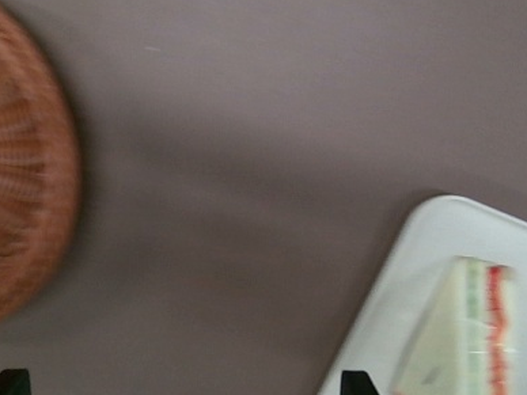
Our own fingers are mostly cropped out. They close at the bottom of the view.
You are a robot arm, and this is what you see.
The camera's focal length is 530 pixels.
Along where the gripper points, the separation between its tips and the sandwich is 22.5 centimetres.
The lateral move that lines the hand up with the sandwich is 19.0 centimetres right.
